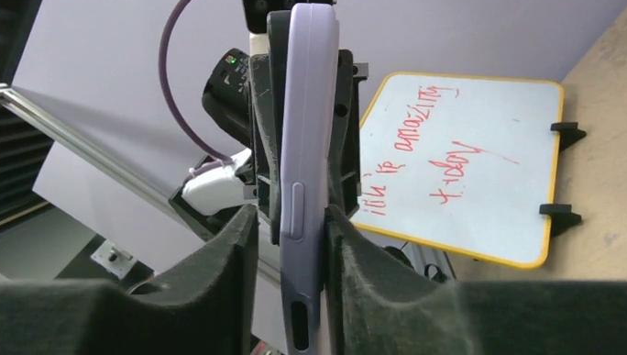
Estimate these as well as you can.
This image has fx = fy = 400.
Prompt: Tell me if point (208, 293) is farther away than point (594, 142). Write 1 for yes and 0 for no.
Response: 0

Prompt: What's the depth of point (132, 233) in this frame? Answer in a sentence.
Response: I'd say 1106 mm.

Prompt: Which is the far one, point (148, 125) or point (201, 198)? Answer in a sentence.
Response: Point (148, 125) is farther.

Prompt: Can you tell how far point (88, 275) is from the camera? Answer in a sentence.
Response: It's 1222 mm away.

Prompt: Can you tell how far point (509, 272) is from the camera? Answer in a sentence.
Response: It's about 514 mm away.

Prompt: Distance from point (594, 142) to point (88, 275)? Tell me briefly.
Response: Around 1327 mm, point to point.

Prompt: Judging from the image, how far is point (208, 293) from point (148, 125)? Answer in a sentence.
Response: They're about 858 mm apart.

